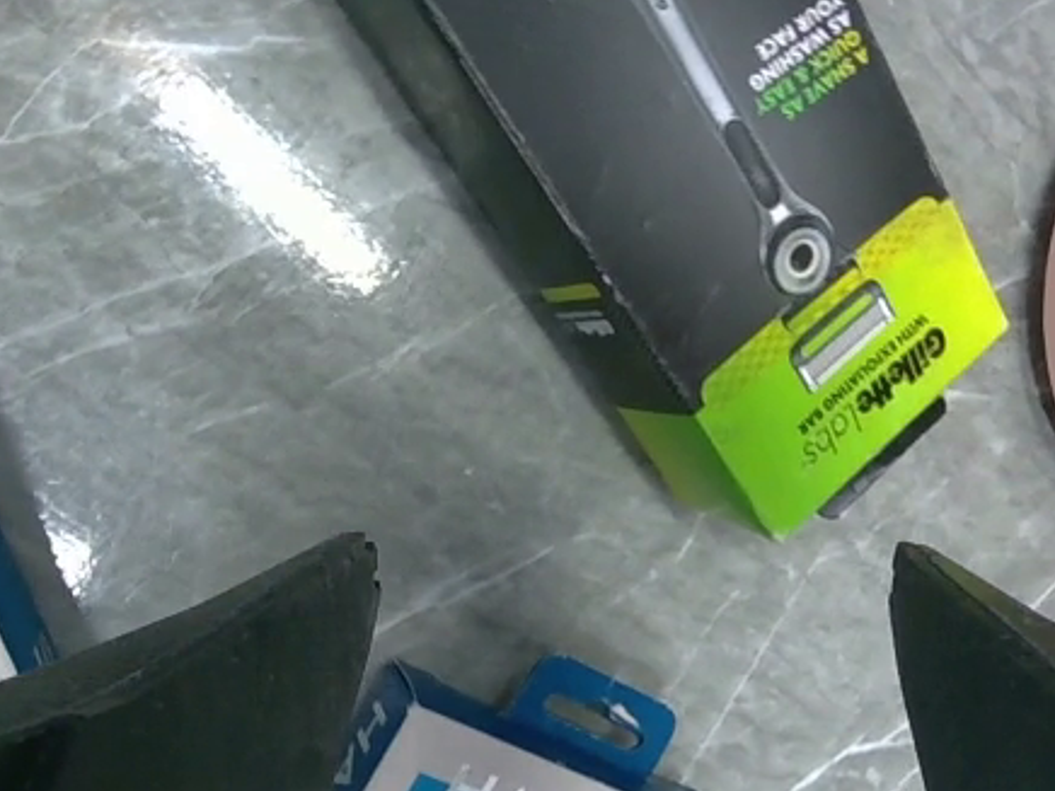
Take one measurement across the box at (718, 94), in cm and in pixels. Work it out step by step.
Actual size ≈ 10.8 cm
Edges: (502, 239), (858, 1)
Size in the image = √((858 − 502)² + (239 − 1)²) = 428 px
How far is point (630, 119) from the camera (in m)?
0.214
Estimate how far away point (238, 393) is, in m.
0.235
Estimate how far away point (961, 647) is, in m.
0.112
